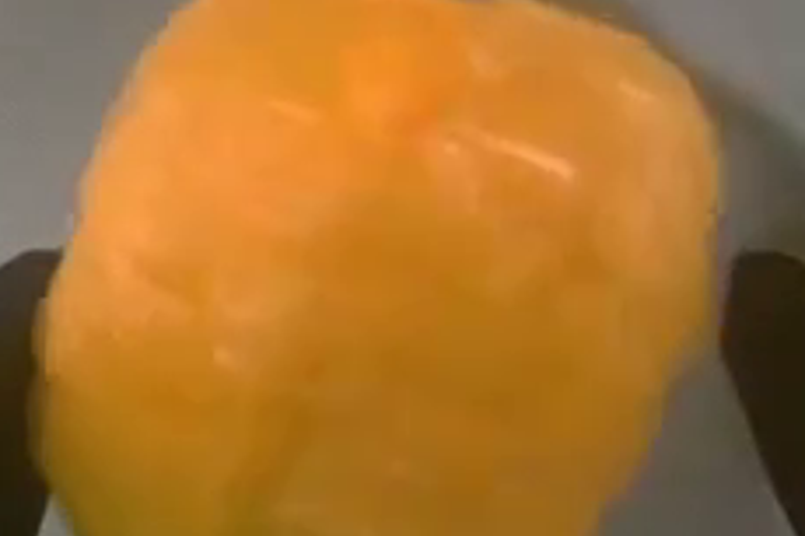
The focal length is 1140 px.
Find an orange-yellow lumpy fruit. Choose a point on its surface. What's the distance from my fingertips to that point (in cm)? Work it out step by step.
Where the fingertips would meet: at (434, 305), depth ≈ 10.9 cm
Orange-yellow lumpy fruit: at (383, 303), depth ≈ 7.4 cm
Ahead = object depth - fingertip depth = 7.4 - 10.9 = -3.5 cm
Right of the fingertips ≈ -0.7 cm
Down from the fingertips ≈ -0.6 cm
Total distance = sqrt(ahead^2 + right^2 + down^2) = sqrt((-3.5)^2 + (-0.7)^2 + (-0.6)^2) = 3.6 cm
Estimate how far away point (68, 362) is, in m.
0.080
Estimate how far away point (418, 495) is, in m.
0.077
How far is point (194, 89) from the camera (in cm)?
8.0
